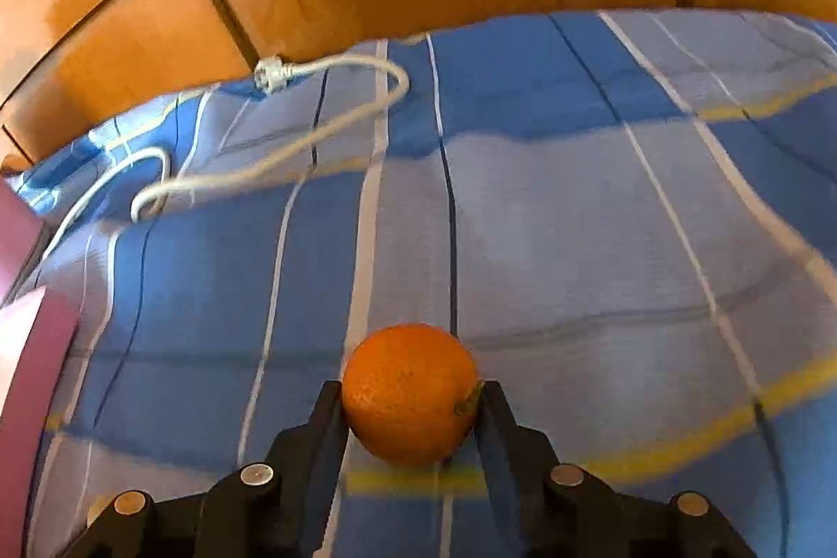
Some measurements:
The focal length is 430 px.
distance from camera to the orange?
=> About 4 in.
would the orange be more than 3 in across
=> No.
